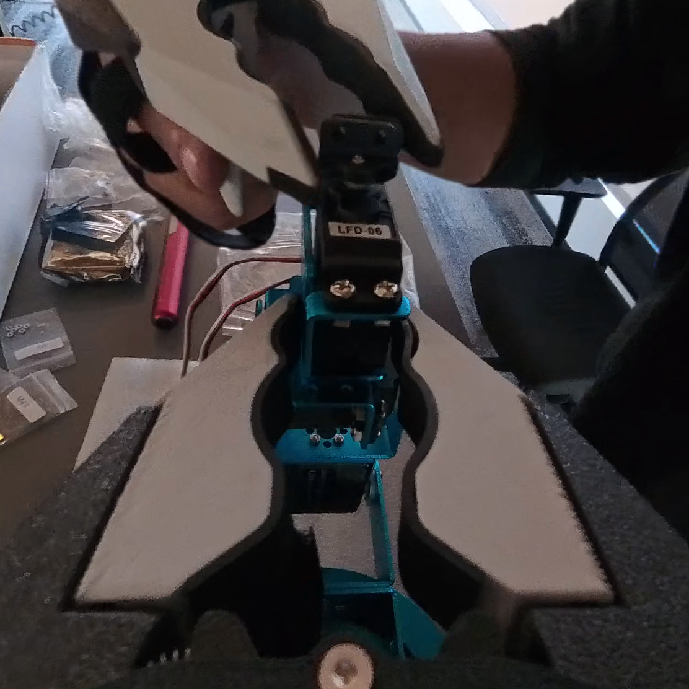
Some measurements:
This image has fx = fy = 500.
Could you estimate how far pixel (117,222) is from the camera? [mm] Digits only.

426

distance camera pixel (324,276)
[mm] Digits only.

115

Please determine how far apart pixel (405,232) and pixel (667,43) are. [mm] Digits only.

261

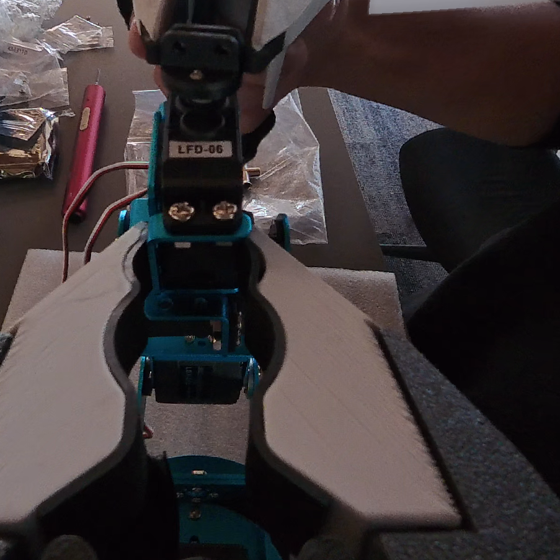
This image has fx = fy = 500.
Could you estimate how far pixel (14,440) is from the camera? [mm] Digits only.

68

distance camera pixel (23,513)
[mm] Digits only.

59

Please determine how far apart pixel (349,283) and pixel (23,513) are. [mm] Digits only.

339

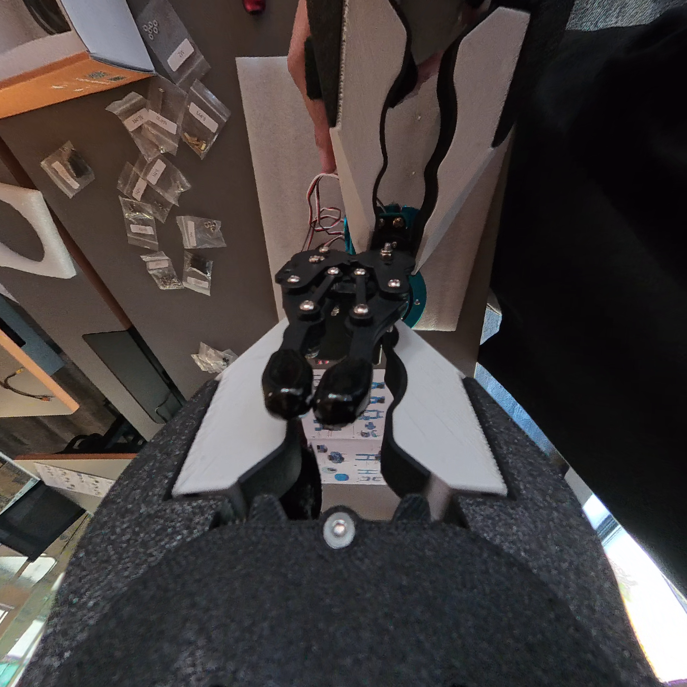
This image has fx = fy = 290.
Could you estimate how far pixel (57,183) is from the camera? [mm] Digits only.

364

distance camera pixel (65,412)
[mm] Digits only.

1115

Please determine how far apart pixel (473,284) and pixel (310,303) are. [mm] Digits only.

382

